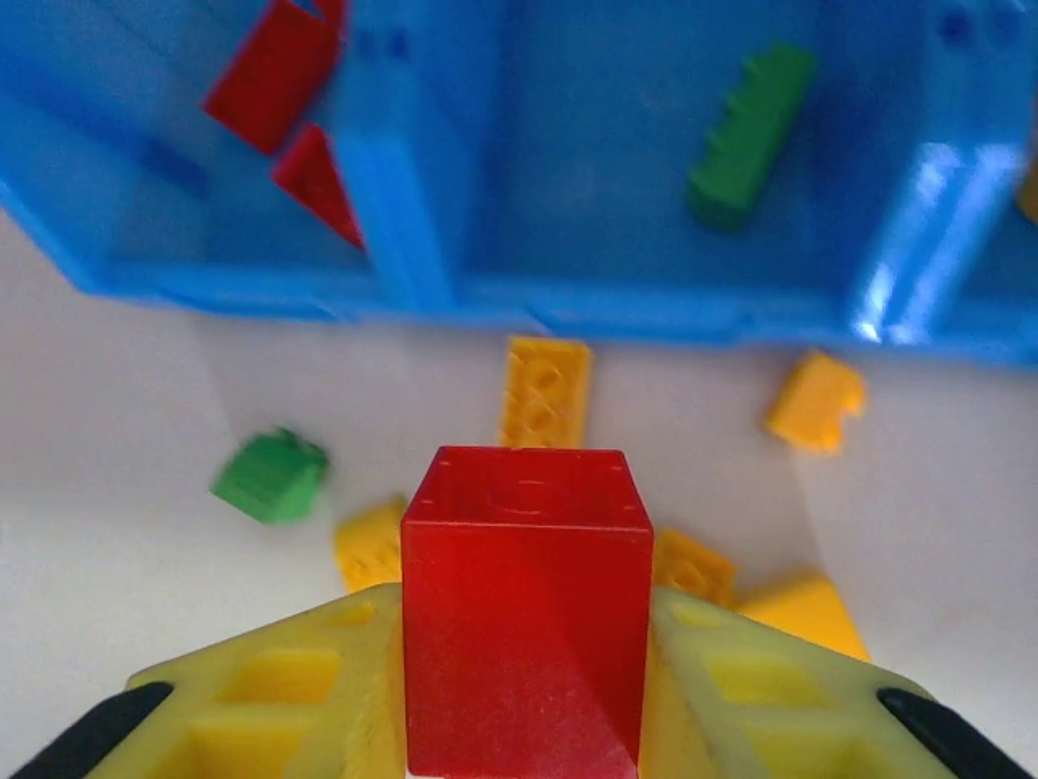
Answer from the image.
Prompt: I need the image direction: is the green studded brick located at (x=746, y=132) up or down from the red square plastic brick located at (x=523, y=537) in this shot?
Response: Up

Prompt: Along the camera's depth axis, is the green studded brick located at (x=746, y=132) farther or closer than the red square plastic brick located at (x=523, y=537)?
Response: Farther

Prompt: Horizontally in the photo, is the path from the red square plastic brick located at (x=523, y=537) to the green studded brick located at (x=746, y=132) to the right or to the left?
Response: Right

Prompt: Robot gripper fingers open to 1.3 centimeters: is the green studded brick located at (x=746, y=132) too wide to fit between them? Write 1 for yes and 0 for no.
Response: 1

